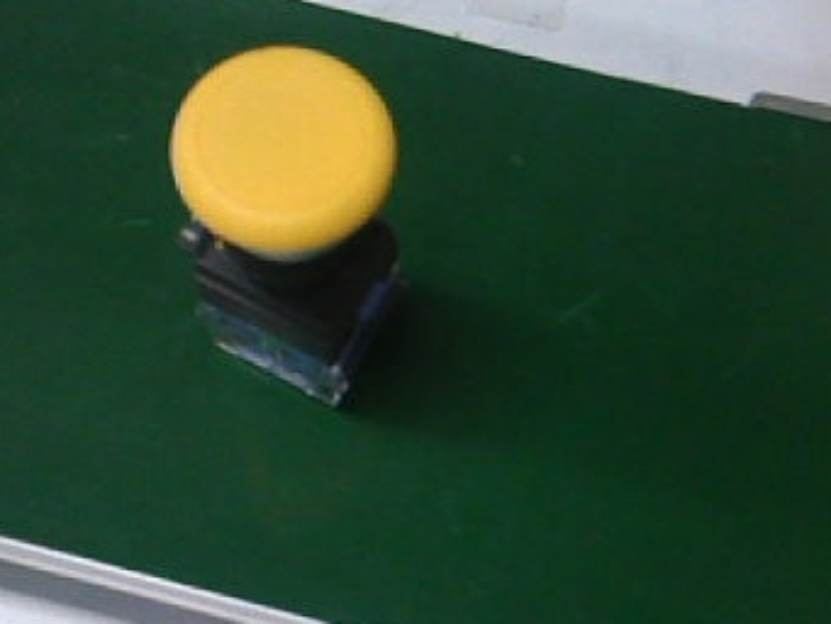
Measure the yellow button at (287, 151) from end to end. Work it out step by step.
True size ≈ 3.5 cm
Edges: (180, 115), (388, 185)
Size in the image = √((388 − 180)² + (185 − 115)²) = 219 px
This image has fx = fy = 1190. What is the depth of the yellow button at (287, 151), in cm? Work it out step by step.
Distance from the camera = focal length × true size / size in the image = 1190 × 3.5 / 219 = 19.0 cm
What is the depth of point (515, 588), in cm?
25.6
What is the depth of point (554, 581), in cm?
25.7
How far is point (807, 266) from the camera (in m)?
0.281
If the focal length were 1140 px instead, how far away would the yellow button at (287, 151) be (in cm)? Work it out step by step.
Distance from the camera = focal length × true size / size in the image = 1140 × 3.5 / 219 = 18.2 cm
